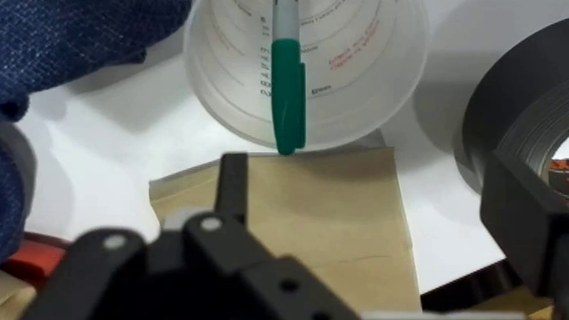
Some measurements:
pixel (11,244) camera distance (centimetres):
34.1
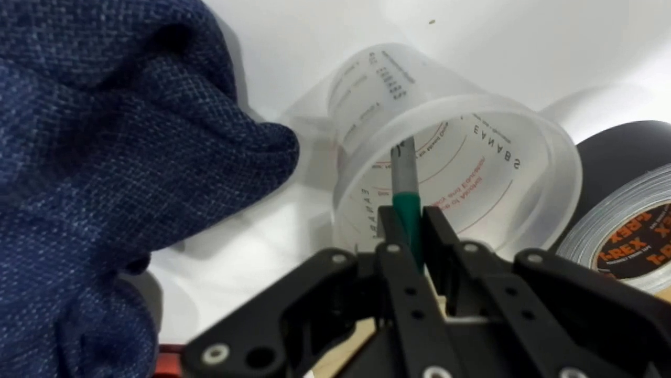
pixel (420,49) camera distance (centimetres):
21.2
